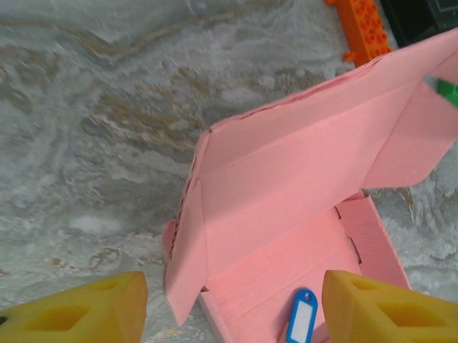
Which direction, left or right, in the camera's frame, would you tell someone to slide the gripper so it sits level with the orange toy brick @ (361, 20) side to side? Answer: right
Sharing only one half of the picture, right or left, which half would mostly leave out the orange toy brick @ (361, 20)? Answer: left
